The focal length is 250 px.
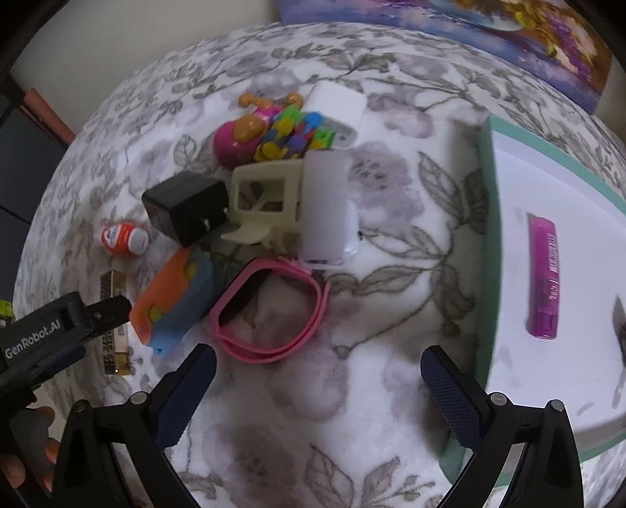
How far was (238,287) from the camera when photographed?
4.73 inches

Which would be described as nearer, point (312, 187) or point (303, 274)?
point (312, 187)

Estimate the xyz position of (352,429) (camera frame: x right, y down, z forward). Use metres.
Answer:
(0.020, 0.091, 0.103)

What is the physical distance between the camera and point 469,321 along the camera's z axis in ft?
0.369

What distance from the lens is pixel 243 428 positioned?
0.110 metres

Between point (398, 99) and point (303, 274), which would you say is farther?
point (398, 99)

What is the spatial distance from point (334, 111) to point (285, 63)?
161mm

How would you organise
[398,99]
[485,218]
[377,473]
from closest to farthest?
[377,473] → [485,218] → [398,99]

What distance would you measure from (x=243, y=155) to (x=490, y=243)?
15.5 centimetres

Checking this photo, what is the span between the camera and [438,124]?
0.159m

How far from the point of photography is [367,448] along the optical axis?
0.098 metres

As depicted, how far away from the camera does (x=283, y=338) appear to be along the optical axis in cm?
12.5

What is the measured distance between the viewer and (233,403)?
116 mm

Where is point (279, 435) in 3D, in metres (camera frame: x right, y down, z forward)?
(-0.019, 0.098, 0.107)

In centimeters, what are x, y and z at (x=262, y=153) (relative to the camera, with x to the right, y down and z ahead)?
(-2.9, -5.8, 13.1)

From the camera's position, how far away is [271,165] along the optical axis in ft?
0.386

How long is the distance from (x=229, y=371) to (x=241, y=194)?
0.331ft

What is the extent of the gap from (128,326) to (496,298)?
23.4cm

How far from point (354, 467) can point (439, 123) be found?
24.3 centimetres

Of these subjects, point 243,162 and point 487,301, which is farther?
point 243,162

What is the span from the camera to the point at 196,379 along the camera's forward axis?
0.082m

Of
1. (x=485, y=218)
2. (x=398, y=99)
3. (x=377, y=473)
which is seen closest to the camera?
(x=377, y=473)

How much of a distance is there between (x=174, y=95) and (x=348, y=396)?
382mm
